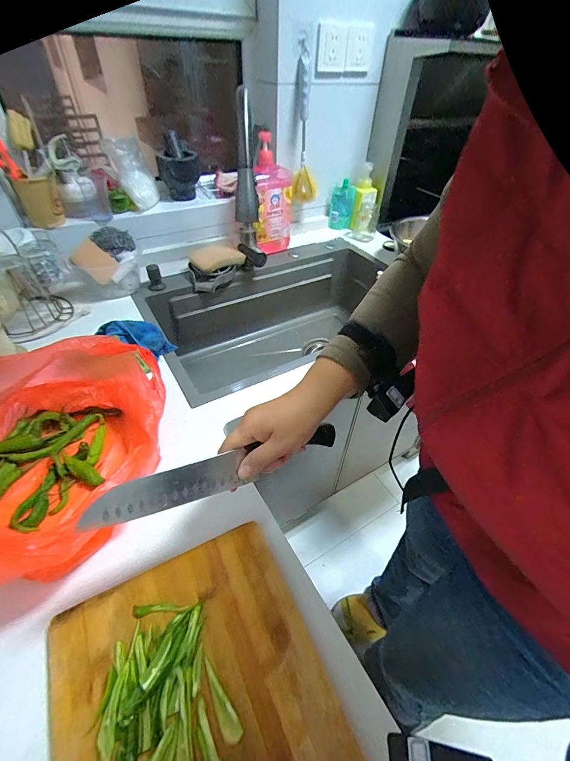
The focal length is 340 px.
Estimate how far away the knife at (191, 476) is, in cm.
36.0
